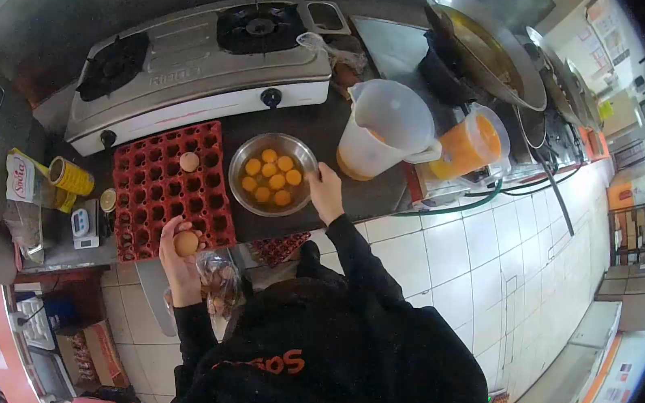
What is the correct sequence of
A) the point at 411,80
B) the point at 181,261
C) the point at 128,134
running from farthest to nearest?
the point at 411,80 → the point at 128,134 → the point at 181,261

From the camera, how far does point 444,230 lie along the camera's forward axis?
1.571 m

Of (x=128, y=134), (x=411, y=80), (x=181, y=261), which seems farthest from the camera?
(x=411, y=80)

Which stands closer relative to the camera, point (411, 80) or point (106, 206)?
point (106, 206)

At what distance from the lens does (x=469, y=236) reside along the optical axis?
1.607m

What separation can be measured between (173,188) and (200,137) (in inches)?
5.02

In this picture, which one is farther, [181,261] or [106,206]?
[106,206]

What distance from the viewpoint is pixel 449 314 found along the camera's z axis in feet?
4.755

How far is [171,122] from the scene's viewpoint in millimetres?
454

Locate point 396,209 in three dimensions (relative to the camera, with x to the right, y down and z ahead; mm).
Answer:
(182, 19, 598)

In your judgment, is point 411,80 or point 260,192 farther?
point 411,80

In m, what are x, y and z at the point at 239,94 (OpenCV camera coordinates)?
(-0.175, -0.236, 0.487)

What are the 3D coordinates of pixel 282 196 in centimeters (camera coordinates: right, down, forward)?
(-8.2, -1.1, 51.5)

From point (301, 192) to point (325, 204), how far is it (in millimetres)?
88

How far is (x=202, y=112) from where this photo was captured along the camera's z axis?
0.468 metres

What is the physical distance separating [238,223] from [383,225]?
2.775 ft

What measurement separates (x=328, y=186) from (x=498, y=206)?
1968 mm

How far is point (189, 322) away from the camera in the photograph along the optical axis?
1.170 ft

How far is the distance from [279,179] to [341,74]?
0.350 m

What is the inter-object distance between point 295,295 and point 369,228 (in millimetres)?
1081

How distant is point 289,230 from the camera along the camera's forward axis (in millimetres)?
1348

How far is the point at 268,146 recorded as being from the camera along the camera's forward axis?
51.9 cm

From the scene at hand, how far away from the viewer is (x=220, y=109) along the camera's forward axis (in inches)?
18.89
